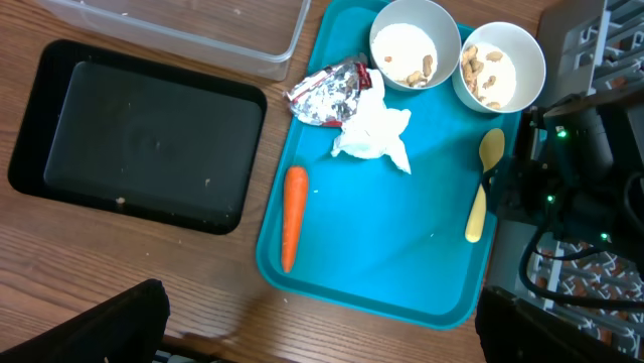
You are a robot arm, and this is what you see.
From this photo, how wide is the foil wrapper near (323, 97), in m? Just about 0.070 m.
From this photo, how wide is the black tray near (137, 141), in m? Just about 0.271 m.
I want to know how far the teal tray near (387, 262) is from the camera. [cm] Roughly 44.1 cm from the viewpoint.
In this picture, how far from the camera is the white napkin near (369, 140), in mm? Around 413 mm.
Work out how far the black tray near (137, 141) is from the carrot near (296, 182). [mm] ~213 mm
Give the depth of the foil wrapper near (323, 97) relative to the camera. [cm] 41.4 cm.
